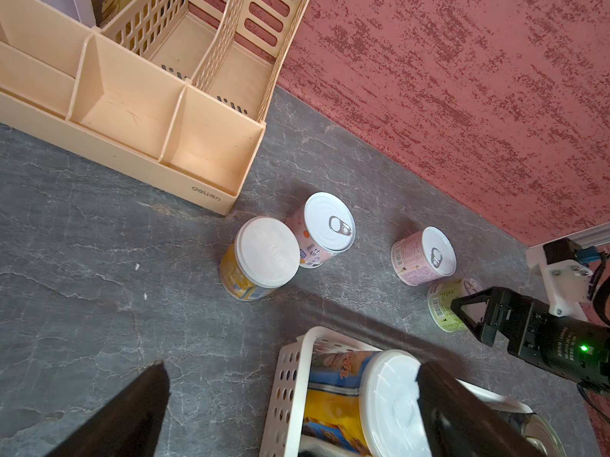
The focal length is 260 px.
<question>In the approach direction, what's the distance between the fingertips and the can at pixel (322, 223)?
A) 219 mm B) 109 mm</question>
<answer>A</answer>
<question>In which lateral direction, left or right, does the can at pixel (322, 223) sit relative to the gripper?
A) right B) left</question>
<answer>A</answer>
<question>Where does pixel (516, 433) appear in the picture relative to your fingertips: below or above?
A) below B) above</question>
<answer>A</answer>
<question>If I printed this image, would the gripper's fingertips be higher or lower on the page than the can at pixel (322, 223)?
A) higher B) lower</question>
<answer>B</answer>
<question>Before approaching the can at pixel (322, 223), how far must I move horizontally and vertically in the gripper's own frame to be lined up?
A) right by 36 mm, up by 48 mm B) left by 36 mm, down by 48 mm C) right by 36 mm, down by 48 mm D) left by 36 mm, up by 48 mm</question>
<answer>C</answer>
